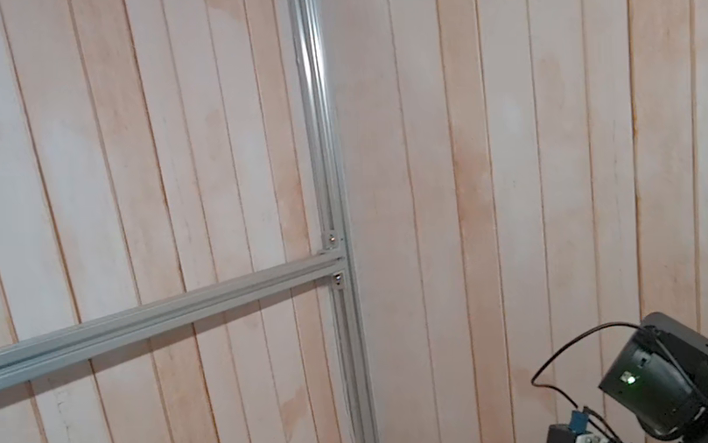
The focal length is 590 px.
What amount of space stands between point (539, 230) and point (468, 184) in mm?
114

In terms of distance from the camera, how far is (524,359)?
31.03 inches

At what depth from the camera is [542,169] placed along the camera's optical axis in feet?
2.489

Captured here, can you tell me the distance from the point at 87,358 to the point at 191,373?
0.446 feet

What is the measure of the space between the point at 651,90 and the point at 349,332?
0.520 metres

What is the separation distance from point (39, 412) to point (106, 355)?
0.276 feet

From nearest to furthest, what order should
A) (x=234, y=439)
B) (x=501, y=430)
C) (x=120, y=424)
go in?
(x=120, y=424) → (x=234, y=439) → (x=501, y=430)

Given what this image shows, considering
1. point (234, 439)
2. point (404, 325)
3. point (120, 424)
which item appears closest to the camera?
point (120, 424)

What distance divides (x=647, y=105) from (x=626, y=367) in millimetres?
383

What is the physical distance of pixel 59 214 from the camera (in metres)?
0.618

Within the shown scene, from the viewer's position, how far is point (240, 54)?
2.731 feet

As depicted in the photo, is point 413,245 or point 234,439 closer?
point 234,439

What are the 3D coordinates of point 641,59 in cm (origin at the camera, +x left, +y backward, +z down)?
(-32.8, -68.6, -16.8)

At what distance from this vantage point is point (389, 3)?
85.5 cm

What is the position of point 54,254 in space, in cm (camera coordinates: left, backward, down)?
(29.7, -60.8, 3.5)

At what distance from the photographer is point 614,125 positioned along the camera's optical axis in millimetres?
706

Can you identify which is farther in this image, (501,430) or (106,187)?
(501,430)

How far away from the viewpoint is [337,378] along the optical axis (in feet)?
3.006

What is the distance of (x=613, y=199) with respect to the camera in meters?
0.712

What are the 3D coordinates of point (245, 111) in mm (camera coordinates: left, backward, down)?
(143, -829, -130)

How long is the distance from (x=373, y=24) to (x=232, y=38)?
0.637 feet

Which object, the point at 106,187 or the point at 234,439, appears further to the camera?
the point at 234,439

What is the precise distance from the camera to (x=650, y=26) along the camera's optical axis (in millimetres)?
679
